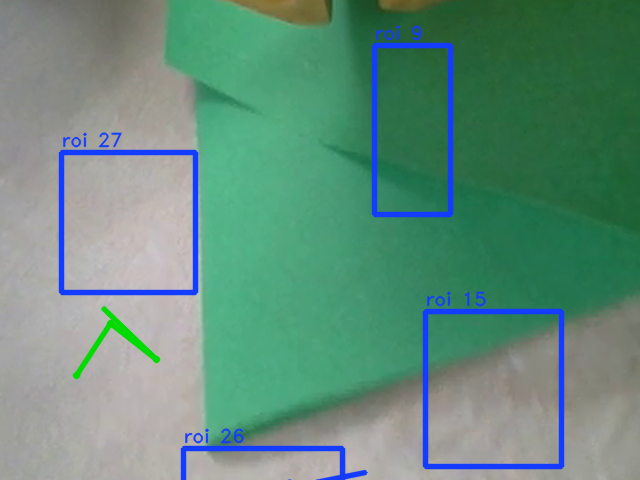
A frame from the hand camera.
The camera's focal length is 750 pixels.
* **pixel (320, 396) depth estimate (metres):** 0.08
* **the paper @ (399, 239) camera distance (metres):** 0.08
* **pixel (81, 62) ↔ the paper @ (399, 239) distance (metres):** 0.10
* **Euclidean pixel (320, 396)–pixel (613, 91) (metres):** 0.04
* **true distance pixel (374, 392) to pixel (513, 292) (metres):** 0.02
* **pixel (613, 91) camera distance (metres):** 0.07
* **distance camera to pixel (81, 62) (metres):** 0.15
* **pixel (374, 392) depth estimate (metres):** 0.08
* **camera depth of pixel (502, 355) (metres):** 0.07
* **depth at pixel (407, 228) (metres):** 0.08
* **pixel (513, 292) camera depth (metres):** 0.07
